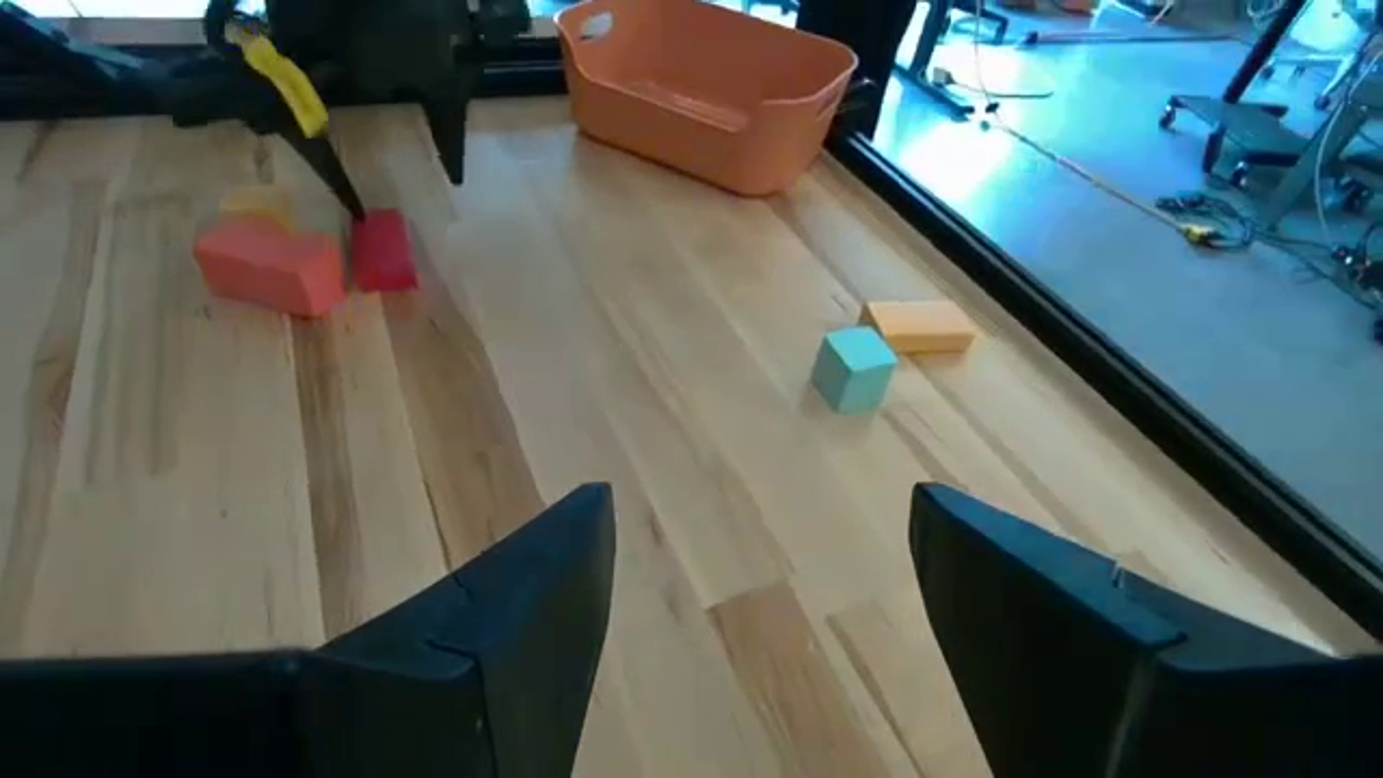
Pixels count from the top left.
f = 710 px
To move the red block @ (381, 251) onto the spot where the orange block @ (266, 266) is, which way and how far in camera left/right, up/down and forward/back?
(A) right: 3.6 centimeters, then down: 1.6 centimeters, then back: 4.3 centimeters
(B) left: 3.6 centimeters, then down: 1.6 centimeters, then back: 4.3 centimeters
B
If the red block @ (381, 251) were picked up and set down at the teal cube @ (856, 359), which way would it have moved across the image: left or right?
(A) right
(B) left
A
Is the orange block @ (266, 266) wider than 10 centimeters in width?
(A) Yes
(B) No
B
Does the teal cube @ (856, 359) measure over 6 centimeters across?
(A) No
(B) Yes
A
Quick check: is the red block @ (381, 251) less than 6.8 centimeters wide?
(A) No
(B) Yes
B
